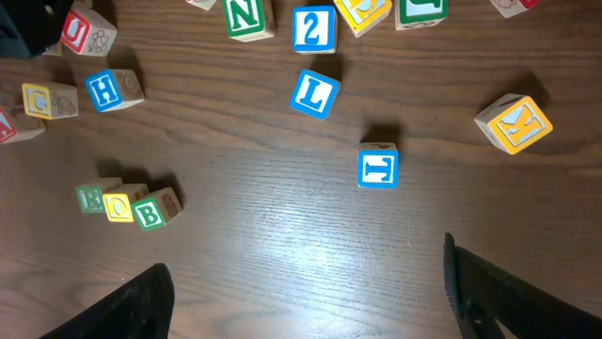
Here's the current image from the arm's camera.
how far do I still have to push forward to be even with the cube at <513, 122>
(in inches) It's 5.2 in.
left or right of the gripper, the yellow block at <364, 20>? Easy: right.
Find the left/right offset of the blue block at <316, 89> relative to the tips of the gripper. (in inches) Something like 0.5 in right.
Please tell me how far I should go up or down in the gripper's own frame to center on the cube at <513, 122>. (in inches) A correction of 0.5 in up.
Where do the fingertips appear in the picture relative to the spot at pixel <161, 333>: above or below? In the picture, the fingertips are above the spot at pixel <161, 333>.
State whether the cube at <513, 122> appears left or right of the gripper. The answer is right.
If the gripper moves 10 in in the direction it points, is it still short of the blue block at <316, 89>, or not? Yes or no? no
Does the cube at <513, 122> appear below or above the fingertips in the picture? In the picture, the cube at <513, 122> is above the fingertips.
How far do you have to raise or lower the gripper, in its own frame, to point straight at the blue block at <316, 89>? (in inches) Go 1.2 in up.
